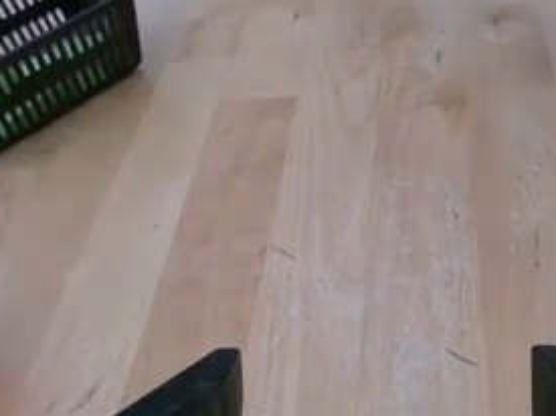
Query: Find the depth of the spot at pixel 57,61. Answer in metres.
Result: approximately 0.395 metres
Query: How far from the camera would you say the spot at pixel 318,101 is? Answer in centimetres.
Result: approximately 37.3 centimetres
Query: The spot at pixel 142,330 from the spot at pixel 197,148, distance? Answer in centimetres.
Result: approximately 11.9 centimetres
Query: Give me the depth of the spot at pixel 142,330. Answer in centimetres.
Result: approximately 28.2 centimetres
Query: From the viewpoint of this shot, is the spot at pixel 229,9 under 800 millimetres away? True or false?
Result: true
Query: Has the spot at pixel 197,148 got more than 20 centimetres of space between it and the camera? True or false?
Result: true
